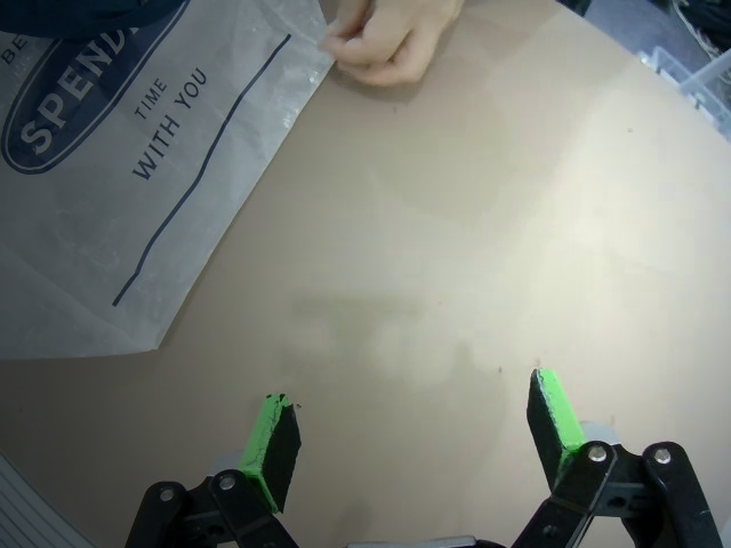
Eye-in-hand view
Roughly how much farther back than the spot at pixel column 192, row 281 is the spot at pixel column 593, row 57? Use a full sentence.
From the camera, the spot at pixel column 593, row 57 is more distant than the spot at pixel column 192, row 281 by 4.3 centimeters.
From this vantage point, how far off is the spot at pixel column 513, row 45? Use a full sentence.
The distance between the lens and the spot at pixel column 513, row 45 is 28.1 centimeters.
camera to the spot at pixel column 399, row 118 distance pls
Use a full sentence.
The camera is separated from the spot at pixel column 399, row 118 by 26.6 centimeters.
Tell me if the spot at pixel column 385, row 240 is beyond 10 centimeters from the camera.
Yes.
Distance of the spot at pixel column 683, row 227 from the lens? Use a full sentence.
The spot at pixel column 683, row 227 has a depth from the camera of 26.8 centimeters.
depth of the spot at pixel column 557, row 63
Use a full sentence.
The spot at pixel column 557, row 63 lies at roughly 28.1 centimeters from the camera.
